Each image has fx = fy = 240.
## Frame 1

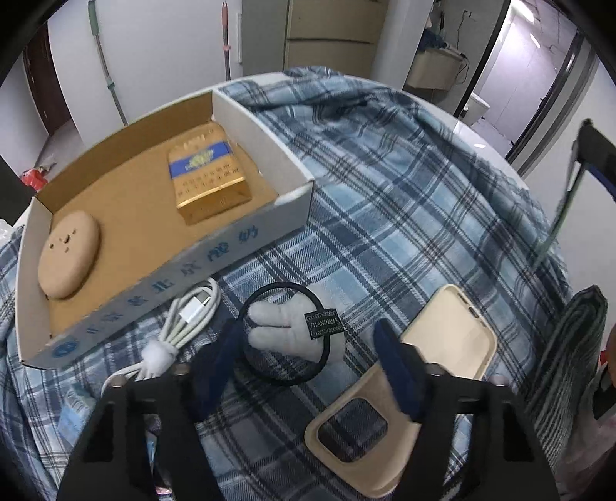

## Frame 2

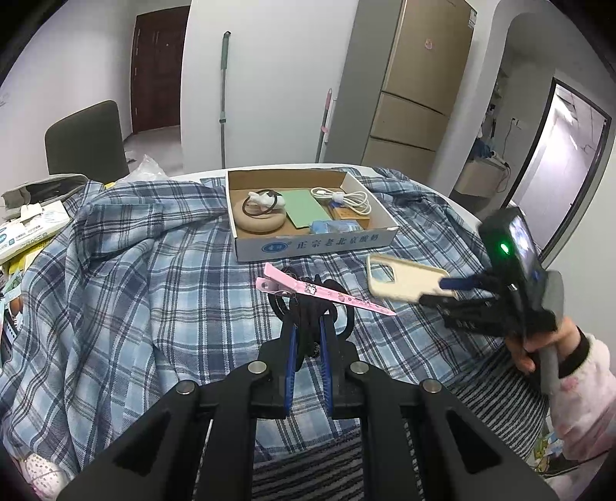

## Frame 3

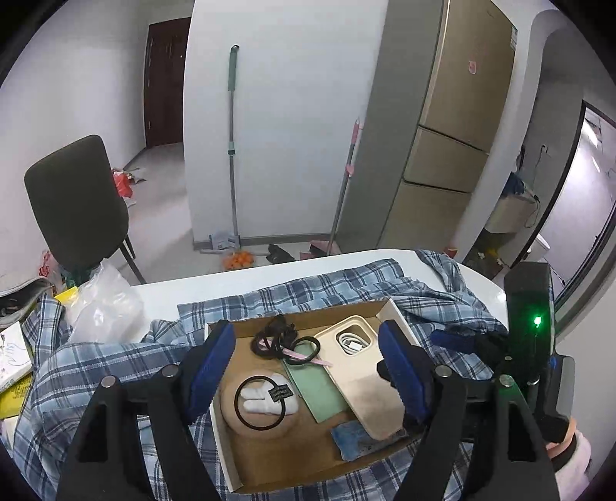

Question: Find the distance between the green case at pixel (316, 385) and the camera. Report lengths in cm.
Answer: 23.7

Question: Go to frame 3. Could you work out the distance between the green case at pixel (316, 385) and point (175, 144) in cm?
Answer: 399.5

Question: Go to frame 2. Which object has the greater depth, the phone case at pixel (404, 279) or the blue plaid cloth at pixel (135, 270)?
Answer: phone case

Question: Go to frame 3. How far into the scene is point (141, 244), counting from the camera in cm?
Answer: 138.1

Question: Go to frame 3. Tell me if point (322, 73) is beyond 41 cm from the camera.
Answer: yes

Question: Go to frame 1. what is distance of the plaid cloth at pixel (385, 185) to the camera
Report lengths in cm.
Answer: 18.4

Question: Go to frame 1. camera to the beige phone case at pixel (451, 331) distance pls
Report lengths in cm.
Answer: 14.1

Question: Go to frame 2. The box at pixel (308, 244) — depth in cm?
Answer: 29.8

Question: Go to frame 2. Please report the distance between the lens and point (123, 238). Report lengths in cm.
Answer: 23.2

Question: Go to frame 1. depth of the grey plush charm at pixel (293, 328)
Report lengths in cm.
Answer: 13.0

